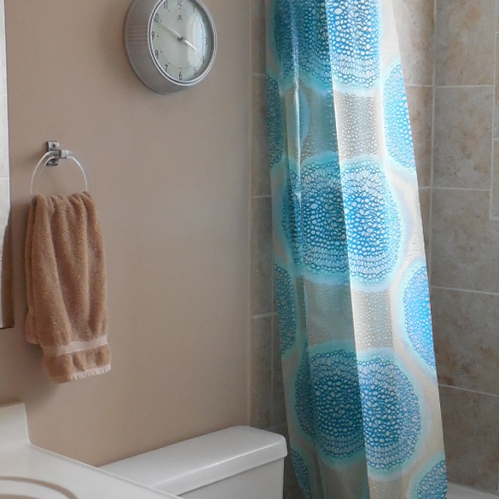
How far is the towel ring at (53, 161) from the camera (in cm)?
206.7
